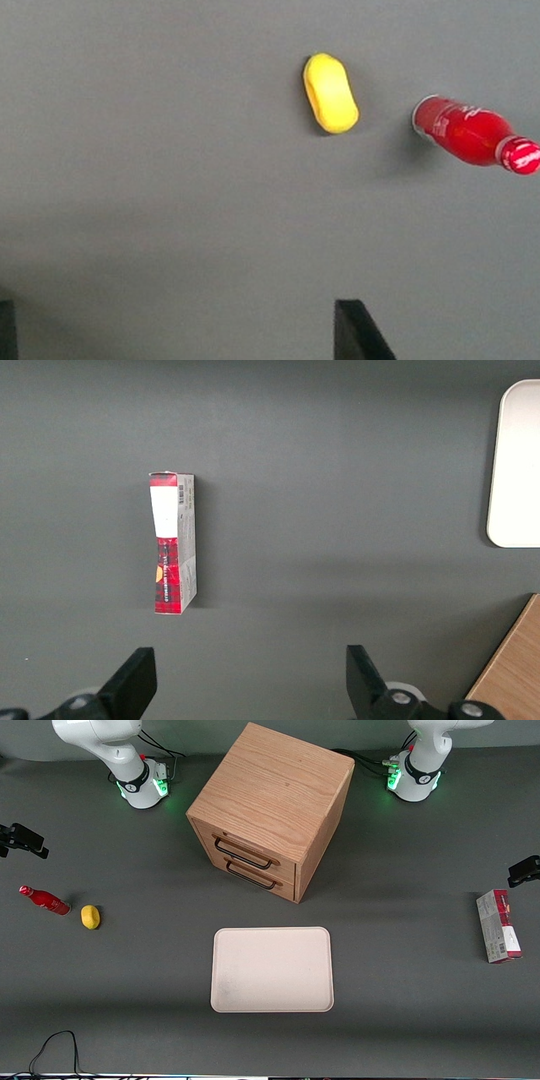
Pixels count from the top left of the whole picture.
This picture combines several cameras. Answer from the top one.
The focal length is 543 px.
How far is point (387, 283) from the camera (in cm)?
62.5
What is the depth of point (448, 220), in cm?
61.1
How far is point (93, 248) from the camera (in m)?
0.622
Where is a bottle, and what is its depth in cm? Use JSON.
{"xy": [477, 135], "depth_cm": 45.9}
